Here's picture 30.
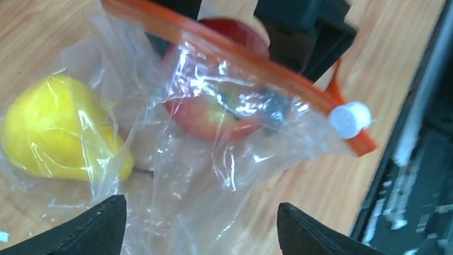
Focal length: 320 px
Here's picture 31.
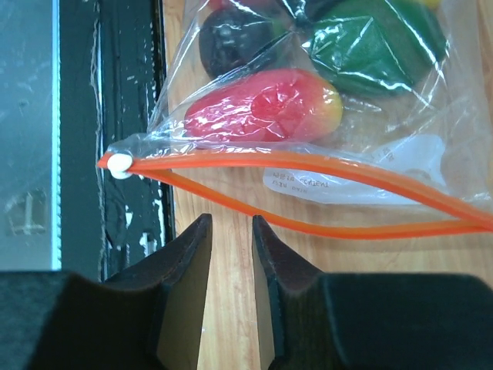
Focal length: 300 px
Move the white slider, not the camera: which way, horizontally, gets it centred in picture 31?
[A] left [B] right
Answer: B
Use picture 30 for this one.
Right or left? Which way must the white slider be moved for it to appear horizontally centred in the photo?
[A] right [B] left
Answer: B
